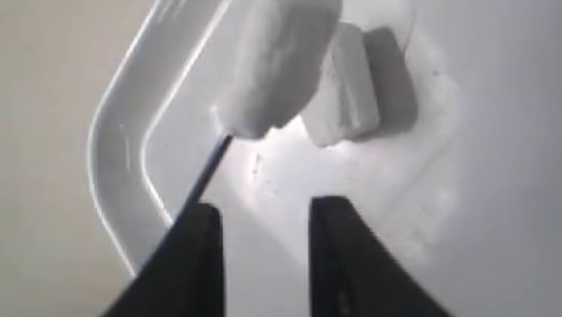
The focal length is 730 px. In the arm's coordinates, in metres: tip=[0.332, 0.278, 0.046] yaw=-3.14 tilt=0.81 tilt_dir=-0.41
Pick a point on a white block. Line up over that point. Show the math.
White block: at (341, 111)
Where the gripper would land: (455, 199)
Offset right in the image ≈ -0.021 m
Offset up in the image ≈ 0.019 m
Image right, in the arm's axes = (cos(yaw), sin(yaw)) = (cos(-3.14), sin(-3.14)) = (-1.000, -0.002)
Image up, in the arm's axes = (-sin(yaw), cos(yaw)) = (0.002, -1.000)
Move = offset right * image right + offset up * image up = -0.021 * (-1.000, -0.002) + 0.019 * (0.002, -1.000) = (0.021, -0.019) m
New position = tip + move = (0.332, 0.278) + (0.021, -0.019) = (0.353, 0.259) m
Length of the move = sqrt(0.021^2 + (-0.019)^2) = 0.028 m
Lined up before the move (within 0.02 m)? 0.028 >= 0.02, so no
